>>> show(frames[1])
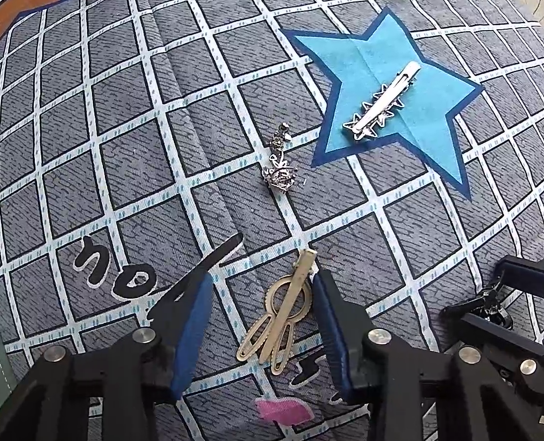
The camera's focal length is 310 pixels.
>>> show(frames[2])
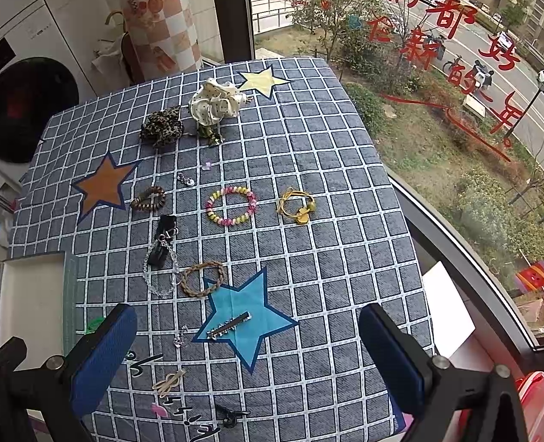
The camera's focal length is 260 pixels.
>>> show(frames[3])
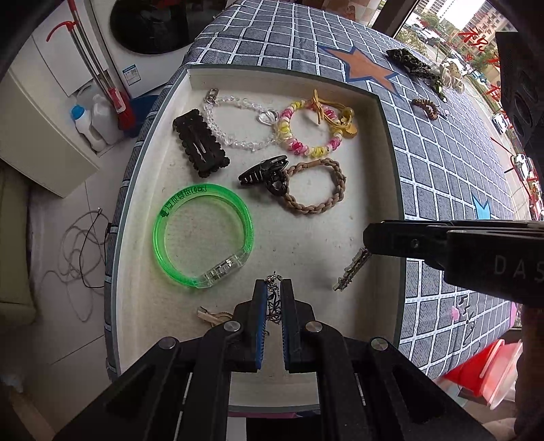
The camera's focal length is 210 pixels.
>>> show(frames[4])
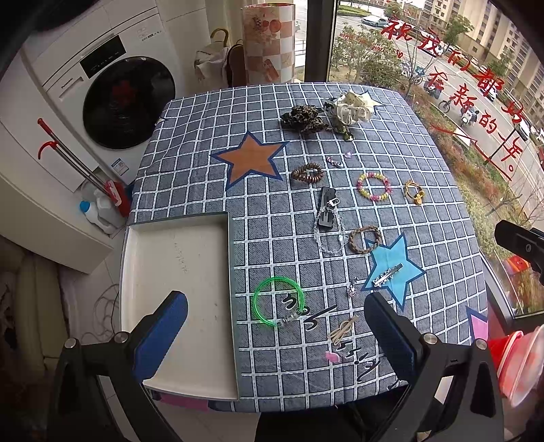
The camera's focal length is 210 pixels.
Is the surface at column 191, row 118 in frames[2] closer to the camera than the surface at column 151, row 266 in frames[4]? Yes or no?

no

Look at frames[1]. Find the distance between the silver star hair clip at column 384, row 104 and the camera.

roughly 0.143m

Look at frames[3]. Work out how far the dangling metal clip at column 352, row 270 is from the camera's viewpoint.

roughly 0.146m

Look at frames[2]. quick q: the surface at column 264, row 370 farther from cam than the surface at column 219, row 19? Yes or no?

no

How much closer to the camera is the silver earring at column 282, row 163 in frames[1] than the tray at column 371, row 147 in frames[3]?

0.054m

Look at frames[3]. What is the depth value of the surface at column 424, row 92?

roughly 0.268m

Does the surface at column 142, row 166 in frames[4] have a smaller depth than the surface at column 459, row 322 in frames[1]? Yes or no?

no

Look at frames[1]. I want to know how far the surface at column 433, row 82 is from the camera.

roughly 0.156m

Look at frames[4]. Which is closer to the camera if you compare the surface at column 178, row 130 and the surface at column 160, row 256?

the surface at column 160, row 256

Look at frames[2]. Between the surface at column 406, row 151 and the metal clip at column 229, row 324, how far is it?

roughly 0.778m

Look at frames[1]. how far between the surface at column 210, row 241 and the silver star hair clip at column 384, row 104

roughly 0.110m

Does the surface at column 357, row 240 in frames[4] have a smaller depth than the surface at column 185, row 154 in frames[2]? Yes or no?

yes

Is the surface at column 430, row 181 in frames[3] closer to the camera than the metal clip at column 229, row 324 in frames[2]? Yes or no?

yes

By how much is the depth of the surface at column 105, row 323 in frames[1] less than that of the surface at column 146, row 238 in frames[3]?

0.026m

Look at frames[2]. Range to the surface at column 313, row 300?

roughly 0.336m

